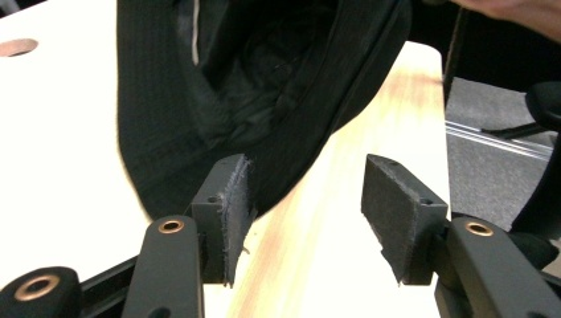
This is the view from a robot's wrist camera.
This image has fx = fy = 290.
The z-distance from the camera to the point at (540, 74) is 122.1 cm.
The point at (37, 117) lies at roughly 27.9 cm from the camera.
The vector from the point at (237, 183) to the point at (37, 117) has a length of 29.7 cm.
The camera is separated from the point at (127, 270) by 6.5 cm.
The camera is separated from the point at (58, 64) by 34.1 cm.
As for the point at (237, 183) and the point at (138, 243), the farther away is the point at (138, 243).
